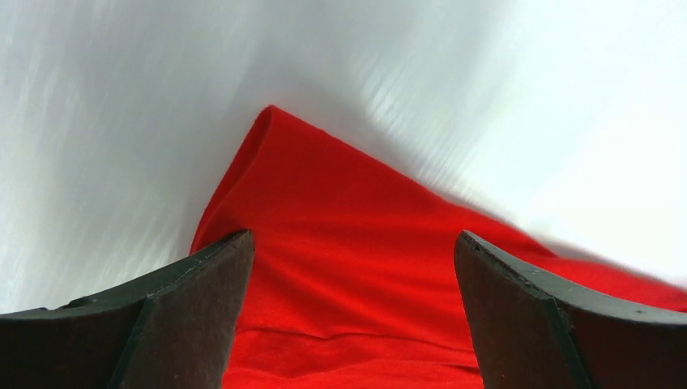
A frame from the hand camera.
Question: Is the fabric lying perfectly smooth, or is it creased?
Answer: It is creased.

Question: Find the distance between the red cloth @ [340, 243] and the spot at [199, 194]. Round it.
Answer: My estimate is 6 centimetres.

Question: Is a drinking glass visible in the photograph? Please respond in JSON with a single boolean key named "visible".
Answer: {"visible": false}

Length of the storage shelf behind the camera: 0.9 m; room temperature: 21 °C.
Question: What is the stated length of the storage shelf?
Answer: 0.9 m

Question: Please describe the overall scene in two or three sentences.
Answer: A piece of red fabric with some folds lies on a pale, slightly shiny surface. Two dark gripper fingers extend into the view from the lower left and lower right corners.

